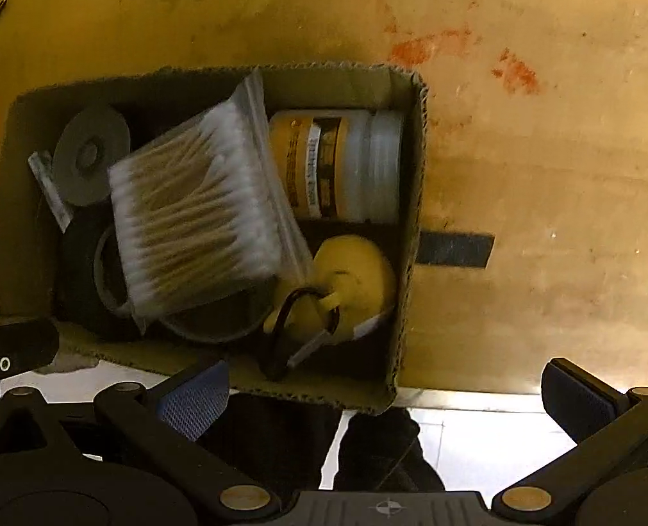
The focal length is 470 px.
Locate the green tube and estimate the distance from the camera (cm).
no green tube in this image
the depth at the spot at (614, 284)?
around 25 cm
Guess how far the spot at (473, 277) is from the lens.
around 26 cm
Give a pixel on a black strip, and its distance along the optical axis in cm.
(452, 248), 26 cm
